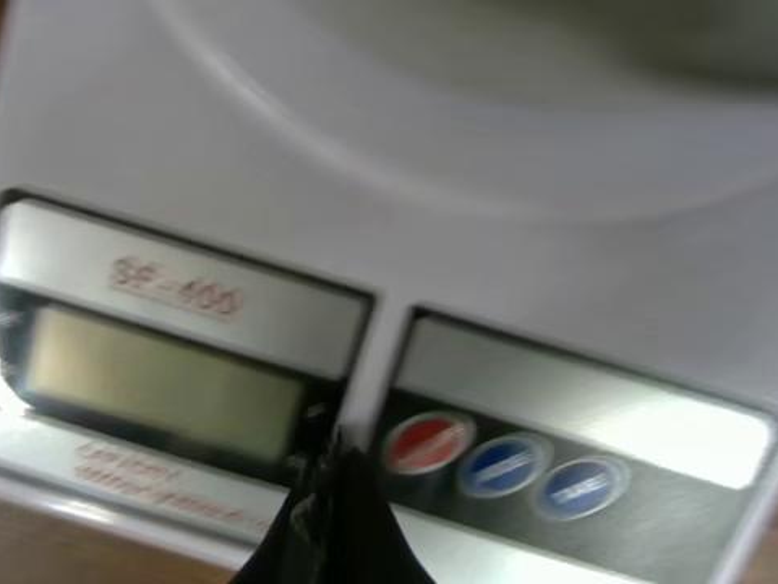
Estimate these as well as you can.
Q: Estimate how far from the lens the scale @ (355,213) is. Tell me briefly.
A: Estimated at 8.8 cm.
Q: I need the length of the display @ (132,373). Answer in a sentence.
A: I'd put the display @ (132,373) at 5.1 cm.
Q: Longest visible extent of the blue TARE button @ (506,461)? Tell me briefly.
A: 1.7 cm, roughly.
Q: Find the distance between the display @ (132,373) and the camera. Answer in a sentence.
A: That's 9.7 cm.
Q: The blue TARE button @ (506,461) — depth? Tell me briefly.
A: Maybe 9.5 cm.
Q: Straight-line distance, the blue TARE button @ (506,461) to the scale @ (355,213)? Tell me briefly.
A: About 5.2 cm, straight-line.
